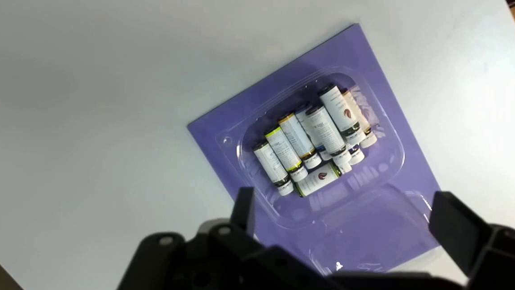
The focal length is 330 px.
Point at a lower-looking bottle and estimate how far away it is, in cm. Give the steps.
Location: (319, 177)
Edges: (296, 191), (338, 167)
Size in pixels = √((338 − 296)² + (191 − 167)²) = 48 px
True size ≈ 6.5 cm
Distance from the camera = focal length × true size ÷ size in pixels = 330 × 6.5 ÷ 48 = 44.7 cm
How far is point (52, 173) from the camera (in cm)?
47.7
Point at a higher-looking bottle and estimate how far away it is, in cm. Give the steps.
Location: (369, 140)
Edges: (342, 89), (370, 145)
Size in pixels = √((370 − 342)² + (145 − 89)²) = 63 px
True size ≈ 7.9 cm
Distance from the camera = focal length × true size ÷ size in pixels = 330 × 7.9 ÷ 63 = 41.4 cm
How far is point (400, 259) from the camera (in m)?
0.477
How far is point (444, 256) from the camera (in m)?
0.476
